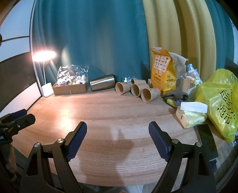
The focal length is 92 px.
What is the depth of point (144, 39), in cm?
49.9
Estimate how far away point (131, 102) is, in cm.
44.2
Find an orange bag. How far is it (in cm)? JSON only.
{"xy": [162, 72], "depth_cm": 40.9}
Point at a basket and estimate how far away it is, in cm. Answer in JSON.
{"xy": [187, 87], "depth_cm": 35.7}
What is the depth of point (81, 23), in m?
0.404
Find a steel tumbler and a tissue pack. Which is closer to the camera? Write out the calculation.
Steel tumbler: pixel (102, 84), depth ≈ 55.2 cm
Tissue pack: pixel (191, 116), depth ≈ 24.5 cm
Comparison: 24.5 < 55.2
Closer to the camera: tissue pack
